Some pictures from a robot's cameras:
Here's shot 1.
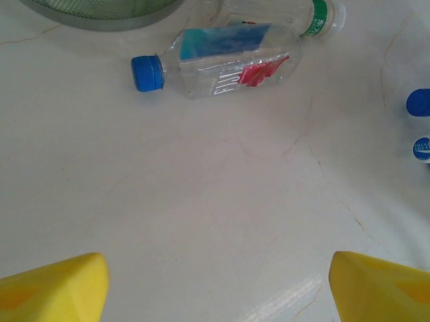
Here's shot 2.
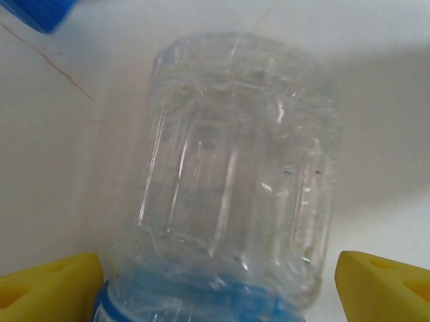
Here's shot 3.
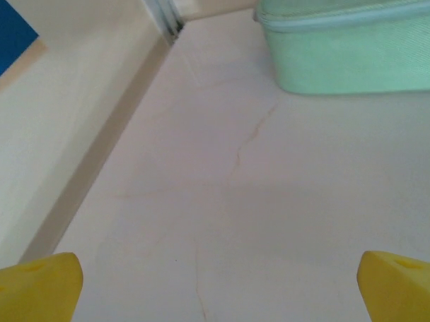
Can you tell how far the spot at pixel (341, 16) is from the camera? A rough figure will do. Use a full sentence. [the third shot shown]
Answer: The spot at pixel (341, 16) is at a depth of 21 centimetres.
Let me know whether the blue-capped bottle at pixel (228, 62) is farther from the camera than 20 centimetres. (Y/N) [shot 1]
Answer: Y
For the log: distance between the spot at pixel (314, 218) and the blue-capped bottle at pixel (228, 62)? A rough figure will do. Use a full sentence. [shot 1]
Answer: A string stretched from the spot at pixel (314, 218) to the blue-capped bottle at pixel (228, 62) would measure 17 centimetres.
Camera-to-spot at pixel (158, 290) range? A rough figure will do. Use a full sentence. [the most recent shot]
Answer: The distance between the lens and the spot at pixel (158, 290) is 23 centimetres.
